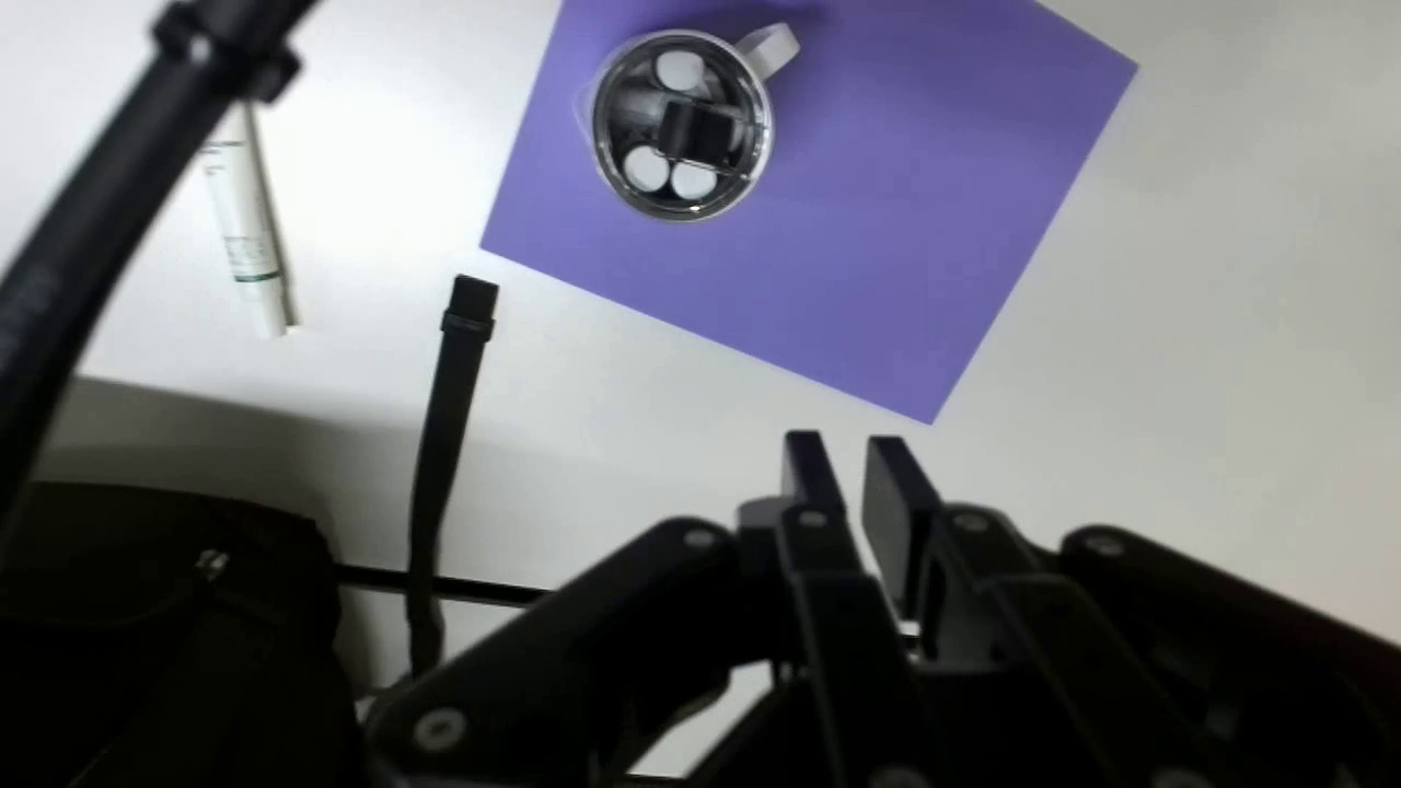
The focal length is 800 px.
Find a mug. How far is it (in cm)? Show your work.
Position in the image: (693, 72)
Edge pixels: (589, 130), (773, 120)
Size in pixels = √((773 - 589)² + (130 - 120)²) = 184 px
Actual size ≈ 8.5 cm
Depth = focal length × actual size / size in pixels = 800 × 8.5 / 184 = 37.0 cm
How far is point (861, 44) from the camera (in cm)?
46.0
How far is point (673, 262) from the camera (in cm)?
49.6
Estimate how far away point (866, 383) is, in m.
0.550
